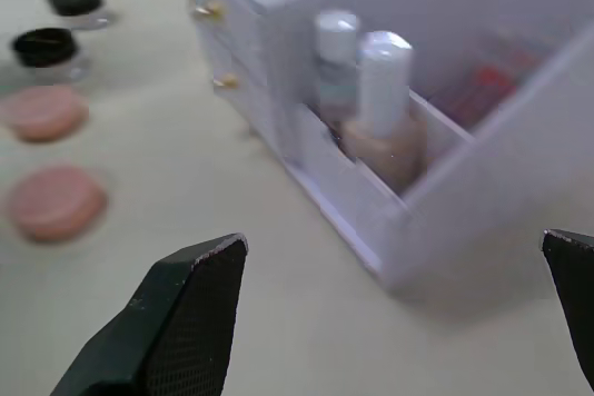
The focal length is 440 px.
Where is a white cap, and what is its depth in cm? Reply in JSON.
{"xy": [386, 53], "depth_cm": 20.1}
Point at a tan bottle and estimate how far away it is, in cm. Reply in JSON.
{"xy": [382, 137], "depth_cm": 22.9}
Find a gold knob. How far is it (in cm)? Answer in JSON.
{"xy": [211, 10], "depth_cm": 28.7}
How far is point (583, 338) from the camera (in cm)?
8.6
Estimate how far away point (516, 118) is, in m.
0.211
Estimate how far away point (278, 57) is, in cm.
24.9
